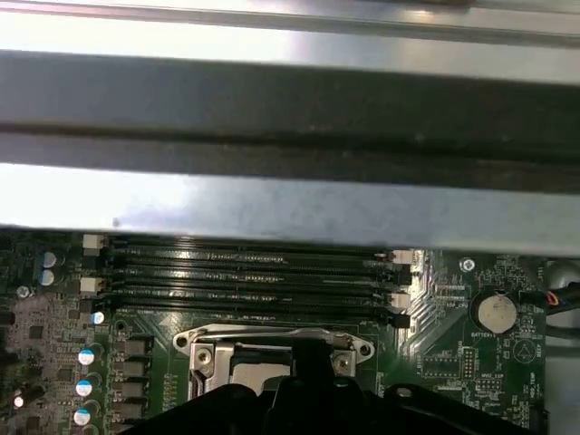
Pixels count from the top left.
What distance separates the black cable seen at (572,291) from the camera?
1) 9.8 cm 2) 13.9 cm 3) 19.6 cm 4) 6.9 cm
3)
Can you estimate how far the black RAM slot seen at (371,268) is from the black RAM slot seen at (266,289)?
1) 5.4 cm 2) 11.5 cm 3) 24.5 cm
1)
